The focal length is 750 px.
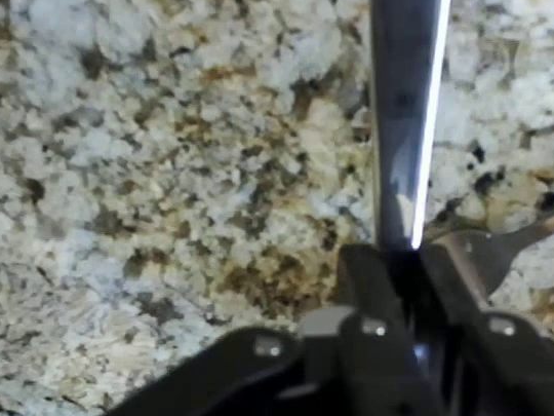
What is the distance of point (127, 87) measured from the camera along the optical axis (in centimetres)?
22.6

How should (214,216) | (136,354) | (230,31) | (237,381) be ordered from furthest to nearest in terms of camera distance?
1. (136,354)
2. (214,216)
3. (230,31)
4. (237,381)

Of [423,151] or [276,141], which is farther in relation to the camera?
[276,141]

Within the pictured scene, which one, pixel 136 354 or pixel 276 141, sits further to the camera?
pixel 136 354

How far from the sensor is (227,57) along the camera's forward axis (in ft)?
0.721

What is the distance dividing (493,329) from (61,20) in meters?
0.156

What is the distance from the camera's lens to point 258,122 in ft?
0.742

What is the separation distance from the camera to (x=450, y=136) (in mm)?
222

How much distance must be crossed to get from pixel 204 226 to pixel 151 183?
0.071 feet

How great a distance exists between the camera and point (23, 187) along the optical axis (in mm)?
240

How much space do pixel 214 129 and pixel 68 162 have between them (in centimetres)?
4.8

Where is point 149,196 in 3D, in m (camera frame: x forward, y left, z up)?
(0.238, 0.041, 0.003)

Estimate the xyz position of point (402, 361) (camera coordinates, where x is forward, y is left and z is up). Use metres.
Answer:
(0.114, -0.019, -0.023)

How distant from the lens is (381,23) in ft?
0.487

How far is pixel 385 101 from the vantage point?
0.154 meters

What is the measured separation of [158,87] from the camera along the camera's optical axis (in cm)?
22.5

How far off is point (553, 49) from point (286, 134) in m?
0.078

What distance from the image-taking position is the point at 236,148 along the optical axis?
0.230 meters

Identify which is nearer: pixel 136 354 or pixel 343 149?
pixel 343 149

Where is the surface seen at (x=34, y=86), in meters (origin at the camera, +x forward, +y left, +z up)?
(0.228, 0.074, 0.037)

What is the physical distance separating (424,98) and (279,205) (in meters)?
0.090

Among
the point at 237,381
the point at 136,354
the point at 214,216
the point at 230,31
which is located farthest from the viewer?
the point at 136,354
